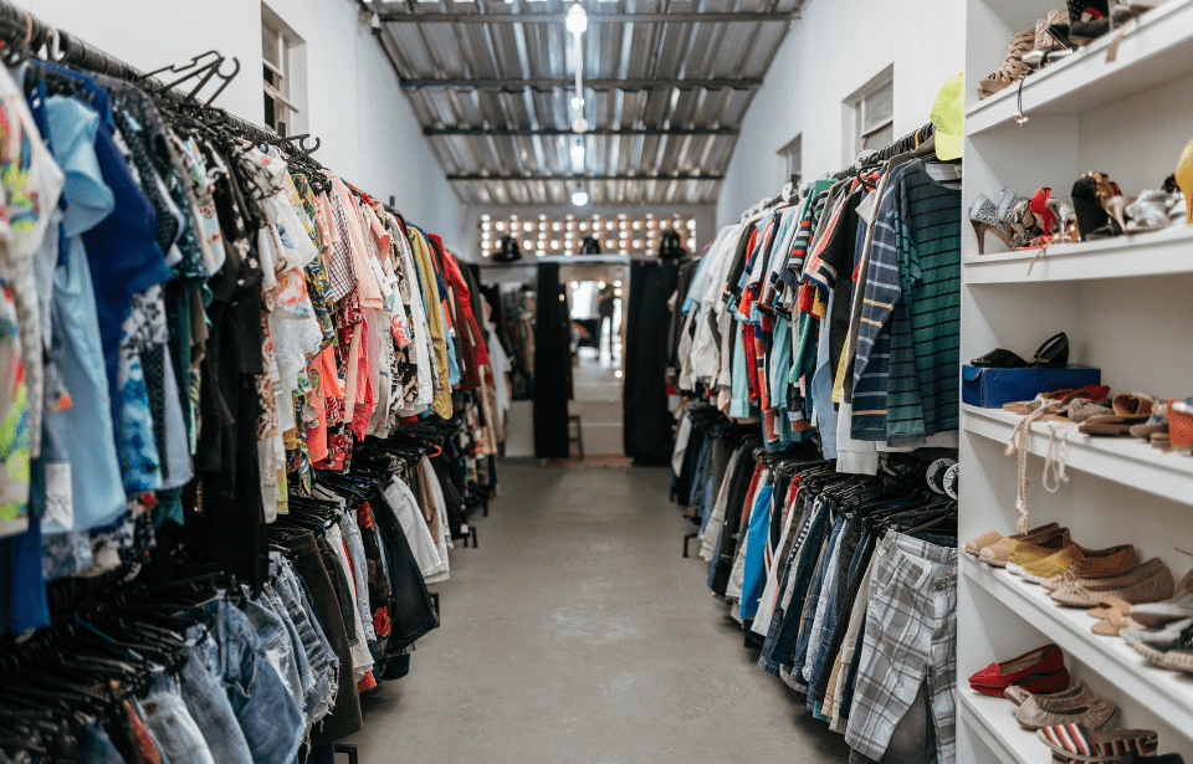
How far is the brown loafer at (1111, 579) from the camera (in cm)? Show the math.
Edge pixels: (1041, 585), (1162, 565)
Real span across the line of sight ≈ 27.5 cm
Apparent span = √((1162 - 1041)² + (585 - 565)²) = 123 px
Focal length ≈ 810 px
Distance = focal length × real span / apparent span = 810 × 27.5 / 123 = 181.1 cm
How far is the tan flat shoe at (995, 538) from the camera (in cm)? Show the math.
Edge pixels: (966, 551), (1055, 522)
Real span across the line of sight ≈ 24.0 cm
Apparent span = √((1055 - 966)² + (551 - 522)²) = 94 px
Distance = focal length × real span / apparent span = 810 × 24.0 / 94 = 206.8 cm
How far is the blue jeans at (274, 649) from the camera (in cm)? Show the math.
Edge pixels: (247, 601), (303, 707)
Real span across the line of sight ≈ 29.8 cm
Apparent span = √((303 - 247)² + (707 - 601)²) = 120 px
Distance = focal length × real span / apparent span = 810 × 29.8 / 120 = 201.2 cm
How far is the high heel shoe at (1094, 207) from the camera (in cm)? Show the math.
Edge pixels: (1087, 173), (1099, 228)
Real span across the line of sight ≈ 11.5 cm
Apparent span = √((1099 - 1087)² + (228 - 173)²) = 56 px
Distance = focal length × real span / apparent span = 810 × 11.5 / 56 = 166.3 cm
